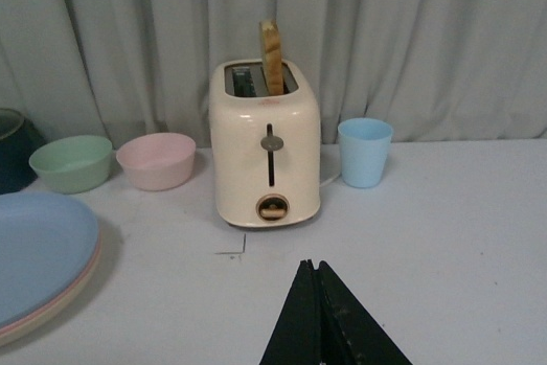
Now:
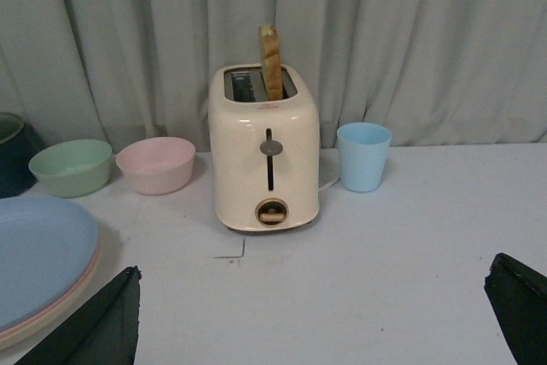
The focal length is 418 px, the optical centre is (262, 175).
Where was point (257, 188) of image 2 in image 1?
[258, 184]
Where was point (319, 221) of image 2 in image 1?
[320, 217]
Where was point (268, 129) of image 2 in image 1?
[269, 124]
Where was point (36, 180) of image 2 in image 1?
[36, 176]
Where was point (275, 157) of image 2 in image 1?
[276, 152]
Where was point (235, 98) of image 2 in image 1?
[236, 94]
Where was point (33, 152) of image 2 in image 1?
[34, 148]
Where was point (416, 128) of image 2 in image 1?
[418, 123]
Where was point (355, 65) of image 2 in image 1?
[356, 60]
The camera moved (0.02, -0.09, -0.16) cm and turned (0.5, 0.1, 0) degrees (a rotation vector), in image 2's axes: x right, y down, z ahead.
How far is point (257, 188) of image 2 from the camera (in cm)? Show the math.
Match in image 1: (258, 184)
Lens distortion: small
Corrected for the turn = (258, 184) rotated by (-0.5, -0.1, 0) degrees = (257, 188)
Shift in x = 257 - 257 = 0 px, too small to triangulate
Depth ≈ 47.9 cm
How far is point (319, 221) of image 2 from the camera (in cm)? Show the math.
Match in image 1: (320, 217)
Lens distortion: small
Corrected for the turn = (320, 217) rotated by (-0.5, -0.1, 0) degrees = (319, 221)
Shift in x = 319 - 319 = 0 px, too small to triangulate
Depth ≈ 54.7 cm
